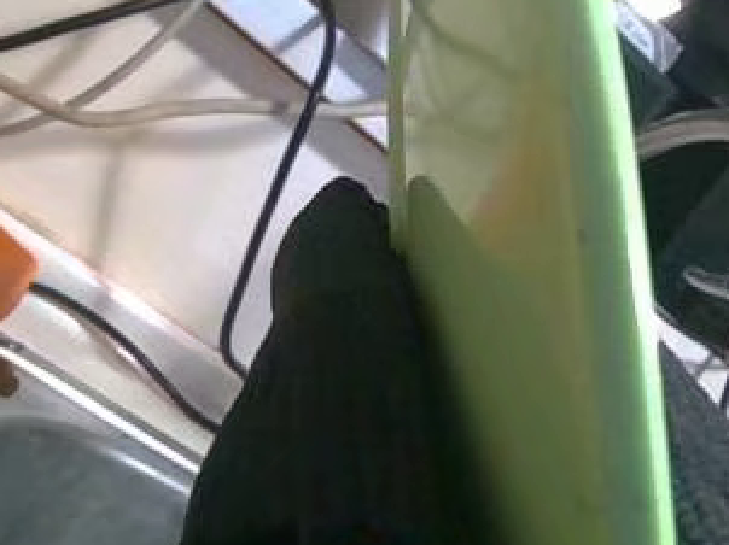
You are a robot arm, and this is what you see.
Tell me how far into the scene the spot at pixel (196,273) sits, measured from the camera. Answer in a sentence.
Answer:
The distance from the camera to the spot at pixel (196,273) is 602 millimeters.
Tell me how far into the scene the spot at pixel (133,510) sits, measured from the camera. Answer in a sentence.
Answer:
The distance from the camera to the spot at pixel (133,510) is 509 millimeters.
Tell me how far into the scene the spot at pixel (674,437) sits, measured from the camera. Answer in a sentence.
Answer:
The distance from the camera to the spot at pixel (674,437) is 69 millimeters.
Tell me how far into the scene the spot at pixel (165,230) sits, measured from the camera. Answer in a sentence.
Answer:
The distance from the camera to the spot at pixel (165,230) is 587 millimeters.
